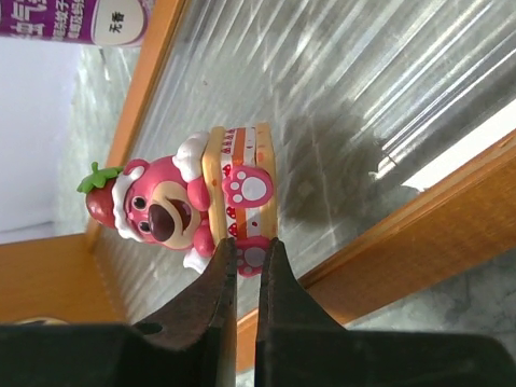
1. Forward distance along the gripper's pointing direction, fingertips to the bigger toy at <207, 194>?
0.009 m
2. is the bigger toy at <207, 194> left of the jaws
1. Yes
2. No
1. Yes
